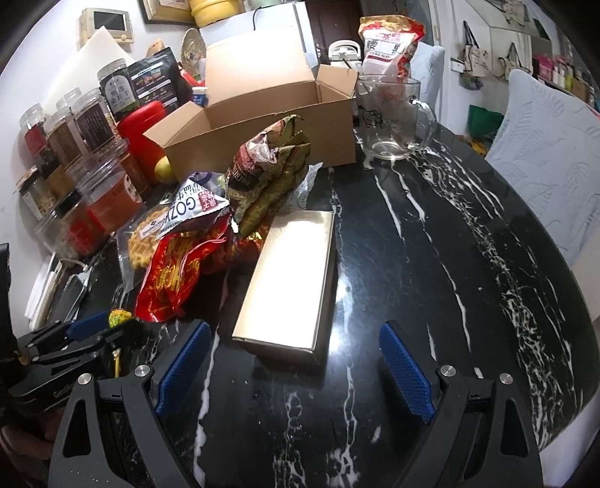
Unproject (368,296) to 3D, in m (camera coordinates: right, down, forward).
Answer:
(0.052, 0.029, 0.156)

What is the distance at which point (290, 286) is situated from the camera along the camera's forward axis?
128 mm

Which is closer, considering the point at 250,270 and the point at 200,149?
the point at 250,270

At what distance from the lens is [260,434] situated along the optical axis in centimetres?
10.7

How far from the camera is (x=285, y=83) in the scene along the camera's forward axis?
368 mm

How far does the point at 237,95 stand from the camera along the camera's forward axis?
37.6cm

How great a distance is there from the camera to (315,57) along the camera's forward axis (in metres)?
0.63

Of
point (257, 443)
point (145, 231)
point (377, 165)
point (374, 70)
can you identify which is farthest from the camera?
point (374, 70)

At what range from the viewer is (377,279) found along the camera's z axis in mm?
164

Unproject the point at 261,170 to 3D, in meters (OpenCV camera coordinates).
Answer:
(-0.024, -0.060, 0.154)

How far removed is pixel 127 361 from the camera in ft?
0.49

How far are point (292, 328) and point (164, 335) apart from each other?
0.12m

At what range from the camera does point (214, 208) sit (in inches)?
6.85

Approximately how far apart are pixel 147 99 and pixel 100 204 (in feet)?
0.90

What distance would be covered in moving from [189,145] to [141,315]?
194 millimetres

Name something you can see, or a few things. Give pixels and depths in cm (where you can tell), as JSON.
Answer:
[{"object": "cushioned chair", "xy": [548, 158]}, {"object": "dark snack bag", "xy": [270, 173], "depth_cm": 15.4}, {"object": "gold box", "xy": [291, 285], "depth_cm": 12.9}, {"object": "glass mug", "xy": [390, 116]}, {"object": "open cardboard box", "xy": [263, 124]}]

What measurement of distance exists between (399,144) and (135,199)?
0.39m

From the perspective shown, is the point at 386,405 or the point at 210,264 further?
the point at 210,264
